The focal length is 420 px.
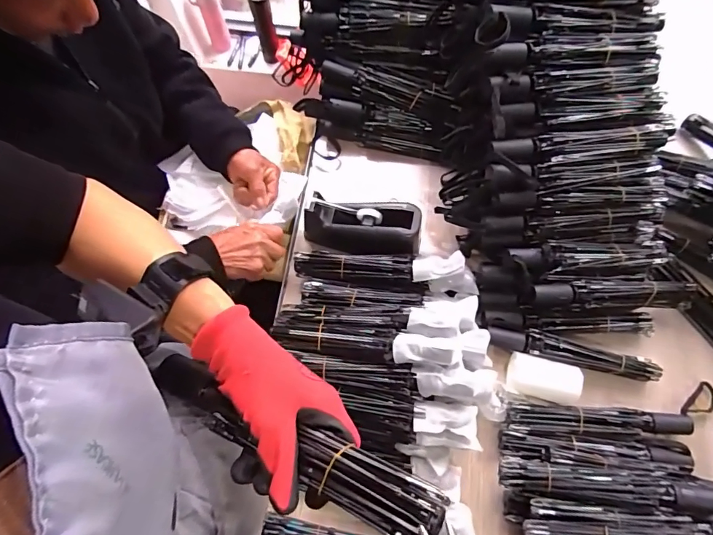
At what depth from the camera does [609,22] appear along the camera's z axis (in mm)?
586

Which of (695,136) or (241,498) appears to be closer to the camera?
(241,498)

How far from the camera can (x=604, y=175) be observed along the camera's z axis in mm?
619

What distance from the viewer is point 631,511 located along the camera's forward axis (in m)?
0.520

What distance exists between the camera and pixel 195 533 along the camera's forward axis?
0.324m

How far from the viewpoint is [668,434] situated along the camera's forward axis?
605 millimetres

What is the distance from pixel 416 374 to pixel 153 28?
0.704 meters

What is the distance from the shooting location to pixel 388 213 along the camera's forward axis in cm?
67.3

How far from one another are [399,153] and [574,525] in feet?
2.159

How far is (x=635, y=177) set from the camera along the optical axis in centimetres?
62.5

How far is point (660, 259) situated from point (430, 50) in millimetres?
542

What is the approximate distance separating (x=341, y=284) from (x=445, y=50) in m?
0.394

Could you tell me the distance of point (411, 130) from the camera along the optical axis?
2.582 feet

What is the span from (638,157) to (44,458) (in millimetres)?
760

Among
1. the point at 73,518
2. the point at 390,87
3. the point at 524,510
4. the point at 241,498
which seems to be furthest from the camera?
the point at 390,87

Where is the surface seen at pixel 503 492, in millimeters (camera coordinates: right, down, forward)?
(217, 329, 595)

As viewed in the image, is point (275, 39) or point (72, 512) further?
point (275, 39)

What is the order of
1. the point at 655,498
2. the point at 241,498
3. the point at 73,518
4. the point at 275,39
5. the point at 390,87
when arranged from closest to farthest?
1. the point at 73,518
2. the point at 241,498
3. the point at 655,498
4. the point at 390,87
5. the point at 275,39

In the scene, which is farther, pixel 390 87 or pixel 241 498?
pixel 390 87

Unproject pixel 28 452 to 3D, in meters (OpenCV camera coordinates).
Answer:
(-0.136, 0.077, 0.181)

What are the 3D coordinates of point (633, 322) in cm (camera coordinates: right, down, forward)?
(45.5, 9.0, 65.3)

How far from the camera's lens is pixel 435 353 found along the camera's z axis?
54.4cm

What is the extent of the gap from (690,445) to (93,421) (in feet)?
2.520
